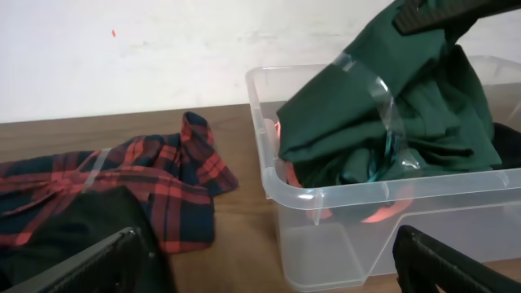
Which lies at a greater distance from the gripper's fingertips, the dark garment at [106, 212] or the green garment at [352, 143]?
The dark garment.

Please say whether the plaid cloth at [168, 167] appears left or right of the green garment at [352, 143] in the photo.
Left.

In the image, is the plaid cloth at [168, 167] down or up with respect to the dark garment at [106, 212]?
Up.

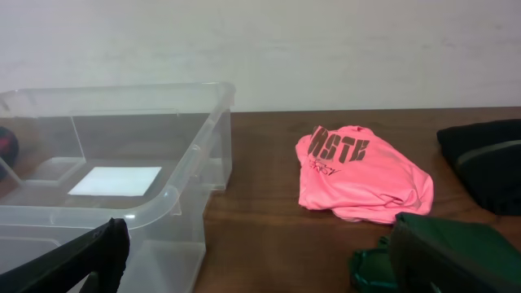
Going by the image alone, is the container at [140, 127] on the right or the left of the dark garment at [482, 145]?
Left.

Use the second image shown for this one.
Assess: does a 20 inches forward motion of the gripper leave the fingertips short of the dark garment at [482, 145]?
No.

